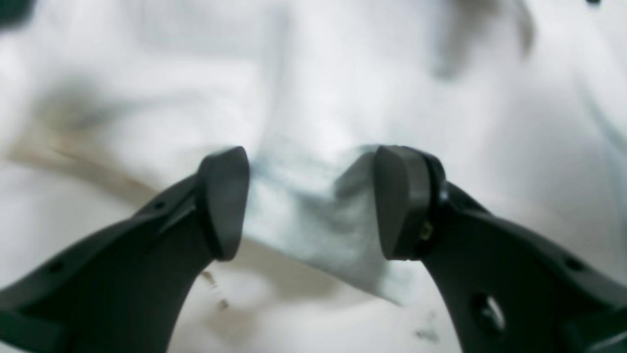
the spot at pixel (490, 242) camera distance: 6.5 centimeters
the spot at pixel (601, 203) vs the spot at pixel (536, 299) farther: the spot at pixel (601, 203)
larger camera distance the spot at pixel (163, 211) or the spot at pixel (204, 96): the spot at pixel (204, 96)
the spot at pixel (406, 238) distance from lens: 8.3 centimeters
